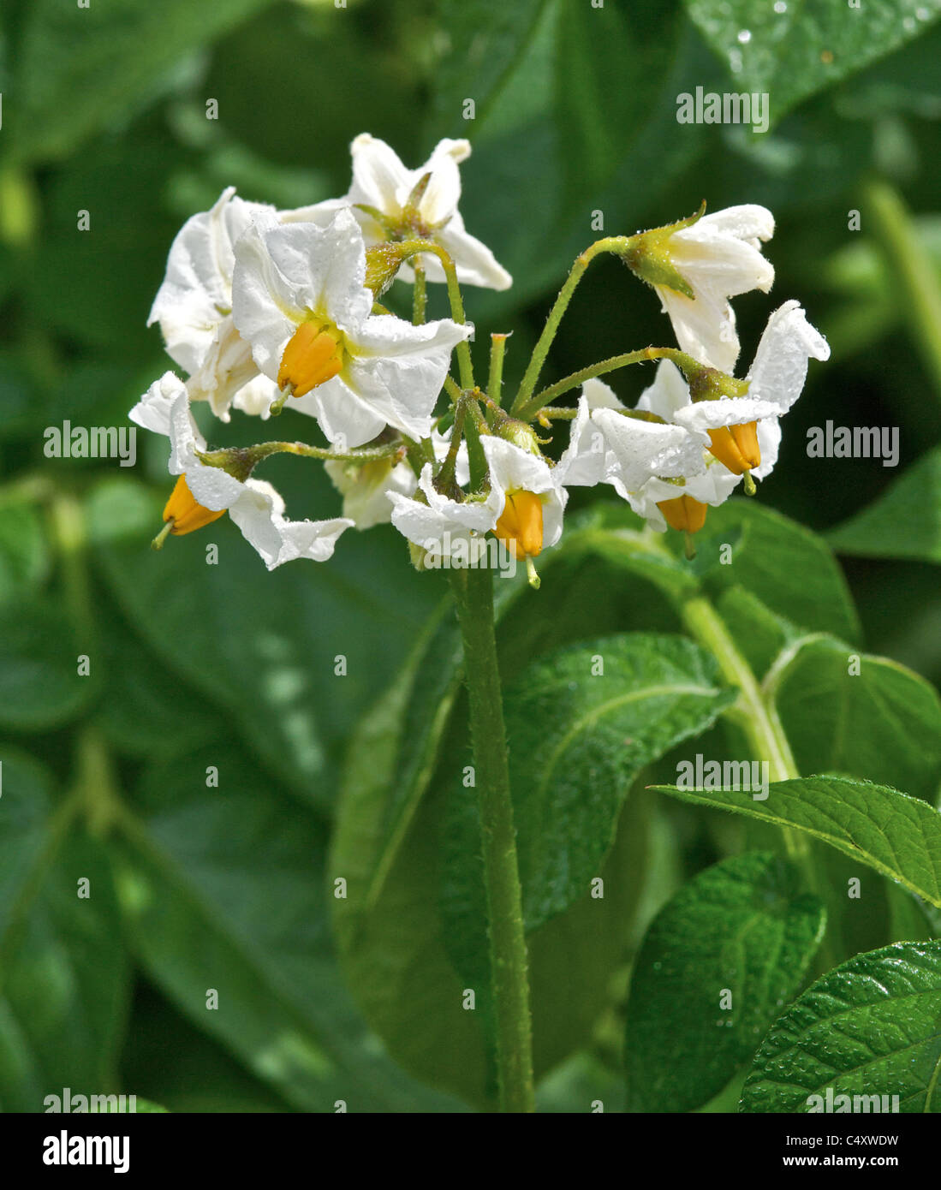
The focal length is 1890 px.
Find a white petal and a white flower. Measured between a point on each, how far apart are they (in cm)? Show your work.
White petal: pixel (200, 277), depth ≈ 22.5 cm
White flower: pixel (335, 332), depth ≈ 19.8 cm
Offset in the image plane ≈ 2.1 cm
Depth offset = 22.5 − 19.8 = 2.7 cm
Total distance = √(offset in the image plane² + depth offset²) = √(2.1² + 2.7²) = 3.4 cm
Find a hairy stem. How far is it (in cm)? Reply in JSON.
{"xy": [495, 839], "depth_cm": 21.0}
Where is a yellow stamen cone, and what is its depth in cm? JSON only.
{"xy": [309, 359], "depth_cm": 19.6}
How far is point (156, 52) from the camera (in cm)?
33.5
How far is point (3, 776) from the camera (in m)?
0.328
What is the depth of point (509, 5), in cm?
29.1
